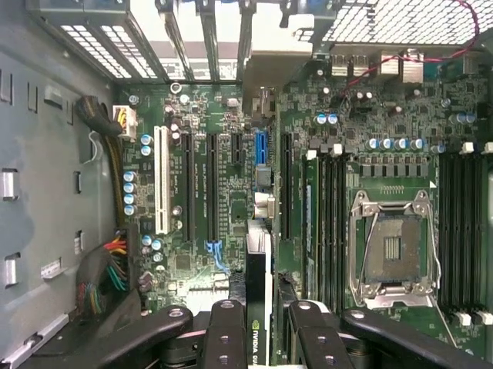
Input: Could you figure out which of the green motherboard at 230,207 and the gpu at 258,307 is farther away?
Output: The green motherboard is deeper.
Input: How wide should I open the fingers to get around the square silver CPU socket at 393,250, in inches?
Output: My estimate is 3.1 inches.
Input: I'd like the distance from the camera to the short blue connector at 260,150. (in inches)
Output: It's roughly 9.8 inches from the lens.
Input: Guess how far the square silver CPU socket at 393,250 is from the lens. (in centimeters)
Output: Maybe 26.5 centimeters.
